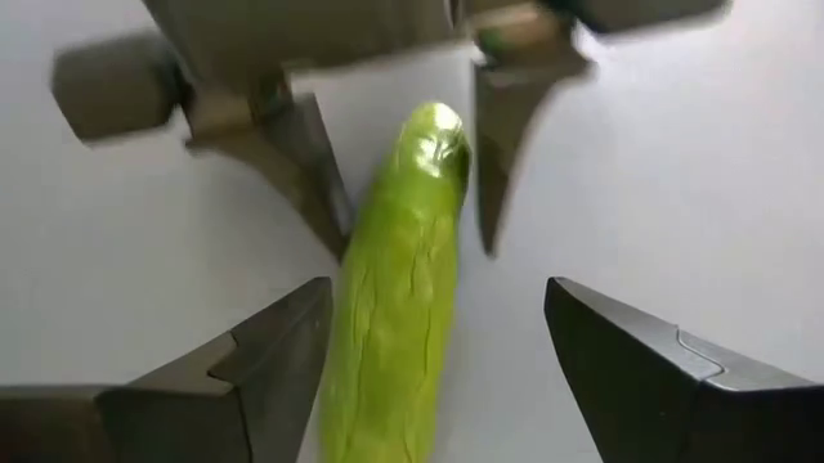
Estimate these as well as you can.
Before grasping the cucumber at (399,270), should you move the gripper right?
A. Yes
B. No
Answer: B
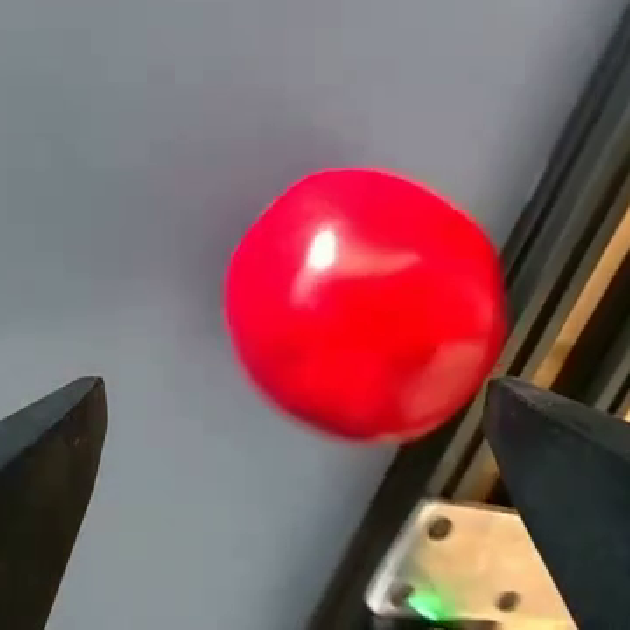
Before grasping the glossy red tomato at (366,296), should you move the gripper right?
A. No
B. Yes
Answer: B
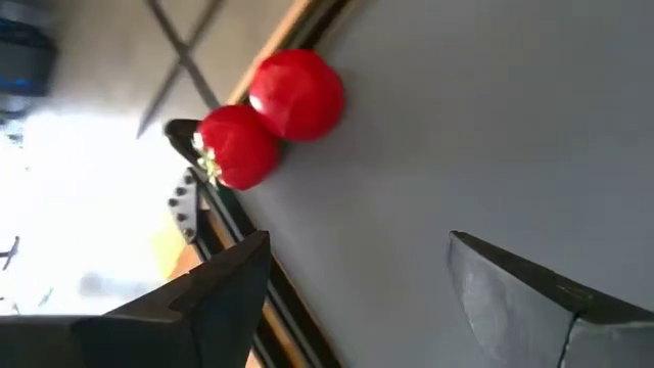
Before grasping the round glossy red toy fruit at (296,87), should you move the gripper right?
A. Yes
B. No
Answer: B
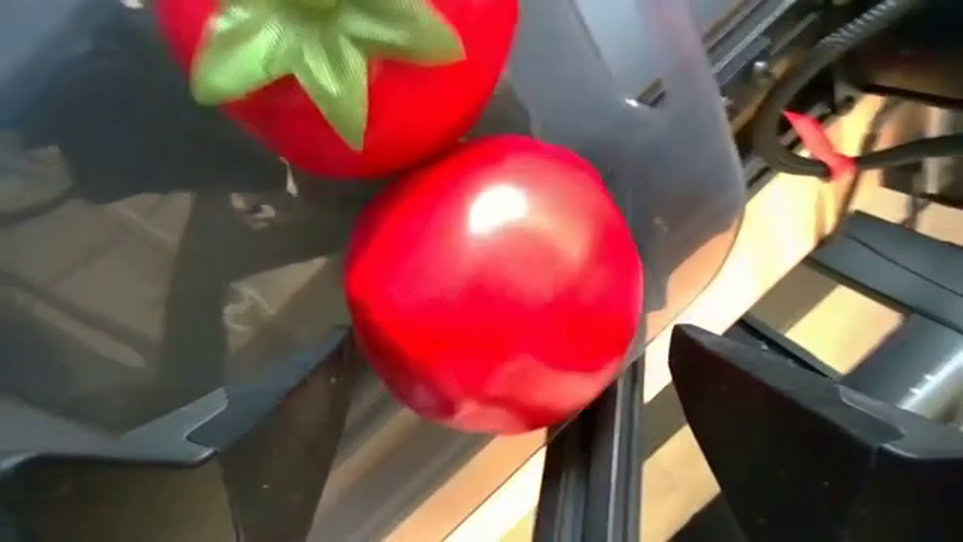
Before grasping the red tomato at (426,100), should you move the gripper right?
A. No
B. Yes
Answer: A
